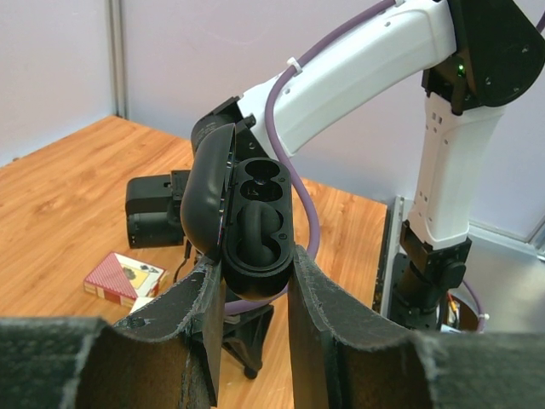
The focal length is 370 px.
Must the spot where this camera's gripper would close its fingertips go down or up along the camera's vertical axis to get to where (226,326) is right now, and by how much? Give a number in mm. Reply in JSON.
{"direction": "down", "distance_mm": 95}

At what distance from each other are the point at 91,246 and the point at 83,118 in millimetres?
434

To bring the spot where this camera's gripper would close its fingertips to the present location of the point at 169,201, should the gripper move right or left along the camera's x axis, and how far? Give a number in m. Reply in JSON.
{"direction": "left", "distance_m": 0.090}

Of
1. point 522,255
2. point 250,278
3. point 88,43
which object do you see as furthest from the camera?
point 88,43

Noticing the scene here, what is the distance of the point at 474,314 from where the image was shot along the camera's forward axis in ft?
1.90

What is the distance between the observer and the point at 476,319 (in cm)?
57.0

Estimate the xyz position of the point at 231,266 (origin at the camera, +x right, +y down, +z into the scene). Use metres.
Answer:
(-0.013, 0.019, 0.115)

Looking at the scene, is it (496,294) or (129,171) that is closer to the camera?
(496,294)

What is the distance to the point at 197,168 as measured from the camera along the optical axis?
12.4 centimetres

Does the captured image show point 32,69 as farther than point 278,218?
Yes

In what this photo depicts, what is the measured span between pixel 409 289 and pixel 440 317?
0.07 meters

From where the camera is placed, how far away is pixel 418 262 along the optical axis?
19.68 inches

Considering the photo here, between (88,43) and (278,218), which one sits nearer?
(278,218)

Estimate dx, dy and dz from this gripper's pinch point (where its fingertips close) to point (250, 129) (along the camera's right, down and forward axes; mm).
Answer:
(-12, -80, 154)

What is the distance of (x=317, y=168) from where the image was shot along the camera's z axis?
87.7 centimetres

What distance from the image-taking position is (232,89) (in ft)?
2.77

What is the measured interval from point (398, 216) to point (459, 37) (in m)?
0.53

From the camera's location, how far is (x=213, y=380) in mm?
97

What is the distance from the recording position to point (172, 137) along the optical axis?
2.888ft

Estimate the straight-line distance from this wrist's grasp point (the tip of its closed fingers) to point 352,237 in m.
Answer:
0.56

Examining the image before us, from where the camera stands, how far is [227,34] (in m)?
0.78

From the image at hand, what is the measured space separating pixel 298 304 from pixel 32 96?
80.9cm

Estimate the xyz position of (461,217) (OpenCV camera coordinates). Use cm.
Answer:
(22.6, 1.6, 44.7)

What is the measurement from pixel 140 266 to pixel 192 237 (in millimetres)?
440

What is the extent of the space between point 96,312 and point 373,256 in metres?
0.45

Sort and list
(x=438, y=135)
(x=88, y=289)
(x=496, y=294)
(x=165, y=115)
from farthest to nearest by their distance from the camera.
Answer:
(x=165, y=115) > (x=496, y=294) > (x=88, y=289) > (x=438, y=135)

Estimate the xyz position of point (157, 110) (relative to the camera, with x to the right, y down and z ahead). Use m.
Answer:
(-0.297, -0.242, 0.939)
